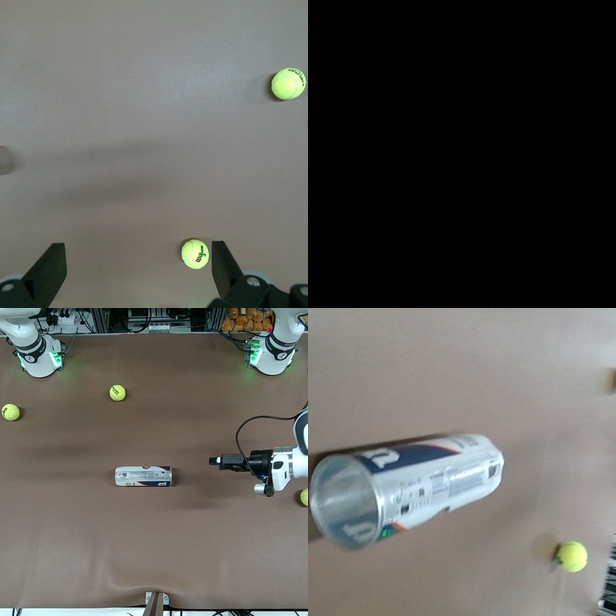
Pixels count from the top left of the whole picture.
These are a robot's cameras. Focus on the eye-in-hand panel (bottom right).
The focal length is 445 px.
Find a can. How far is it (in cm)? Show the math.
Pixel: (408, 488)
Edge pixels: (396, 443), (417, 525)
Span in the image = √((417 − 396)² + (525 − 443)²) = 85 px
True span ≈ 7.5 cm
Depth = focal length × true span ÷ span in the image = 445 × 7.5 ÷ 85 = 39.3 cm
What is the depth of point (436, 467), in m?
0.40
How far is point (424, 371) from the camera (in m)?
0.45
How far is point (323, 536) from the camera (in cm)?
38.4
